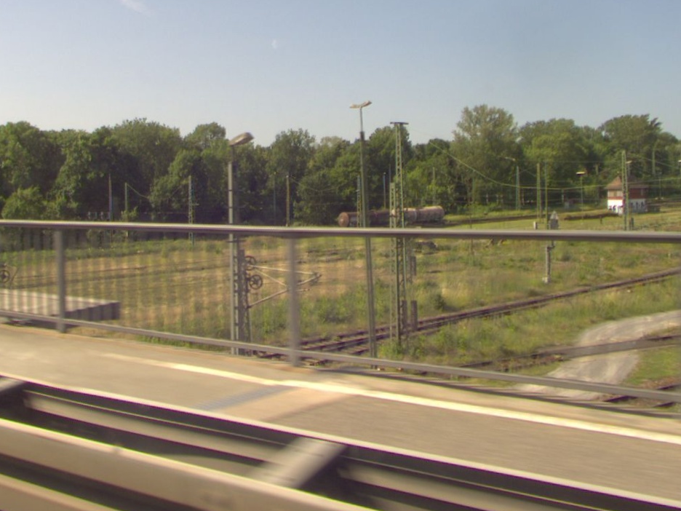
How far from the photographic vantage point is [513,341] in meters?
44.4

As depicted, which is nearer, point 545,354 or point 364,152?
point 364,152

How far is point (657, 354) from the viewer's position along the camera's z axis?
41.8 metres

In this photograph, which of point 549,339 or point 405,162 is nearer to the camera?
point 549,339

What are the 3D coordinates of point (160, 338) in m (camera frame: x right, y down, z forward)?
(-10.93, 4.84, 42.70)

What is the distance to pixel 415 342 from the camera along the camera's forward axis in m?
41.7

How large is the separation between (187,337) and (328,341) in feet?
29.1

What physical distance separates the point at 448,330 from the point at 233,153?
2904cm

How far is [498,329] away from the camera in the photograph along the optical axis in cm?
4647

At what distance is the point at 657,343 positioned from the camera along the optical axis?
44.7 meters

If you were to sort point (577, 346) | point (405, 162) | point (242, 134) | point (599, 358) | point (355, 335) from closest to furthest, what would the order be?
1. point (242, 134)
2. point (599, 358)
3. point (577, 346)
4. point (355, 335)
5. point (405, 162)

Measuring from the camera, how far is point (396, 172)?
203 feet

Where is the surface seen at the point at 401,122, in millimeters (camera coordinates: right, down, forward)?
(4946, -10821, 61449)

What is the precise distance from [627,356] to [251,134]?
102 feet

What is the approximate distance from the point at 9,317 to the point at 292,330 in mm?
40854

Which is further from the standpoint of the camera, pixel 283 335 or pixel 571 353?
pixel 283 335

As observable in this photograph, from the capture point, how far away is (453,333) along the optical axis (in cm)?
4419

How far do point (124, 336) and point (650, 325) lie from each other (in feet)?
111

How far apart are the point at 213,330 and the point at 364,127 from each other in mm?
19333

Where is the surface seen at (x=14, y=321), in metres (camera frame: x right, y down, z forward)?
(-3.18, 0.63, 6.64)

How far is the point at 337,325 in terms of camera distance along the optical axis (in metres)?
49.4

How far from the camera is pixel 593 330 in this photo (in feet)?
159

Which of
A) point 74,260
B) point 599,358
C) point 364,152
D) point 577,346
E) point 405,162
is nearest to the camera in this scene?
point 74,260
